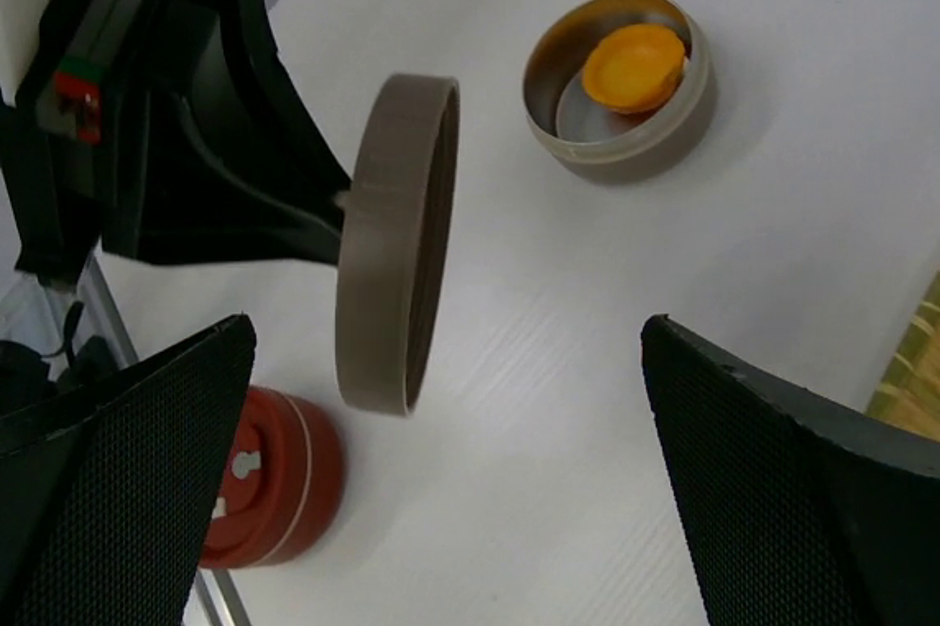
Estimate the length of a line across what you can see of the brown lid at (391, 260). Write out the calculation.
Physical span: about 9.9 cm
Endpoints: (376, 411), (411, 76)
Span in pixels = sqrt((411 - 376)^2 + (411 - 76)^2) = 337 px
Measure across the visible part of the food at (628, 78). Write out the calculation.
Physical span: about 6.3 cm
Endpoints: (612, 108), (659, 25)
Span in pixels = sqrt((659 - 612)^2 + (108 - 25)^2) = 95 px
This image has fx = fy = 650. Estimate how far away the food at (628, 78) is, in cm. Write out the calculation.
Distance from the camera = focal length * physical span / span in pixels = 650 * 6.3 / 95 = 43.1 cm
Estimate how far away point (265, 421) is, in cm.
41.4
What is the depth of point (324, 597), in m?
0.41
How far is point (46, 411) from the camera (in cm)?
8.9
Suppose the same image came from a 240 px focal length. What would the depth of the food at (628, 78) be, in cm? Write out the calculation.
Distance from the camera = focal length * physical span / span in pixels = 240 * 6.3 / 95 = 15.9 cm
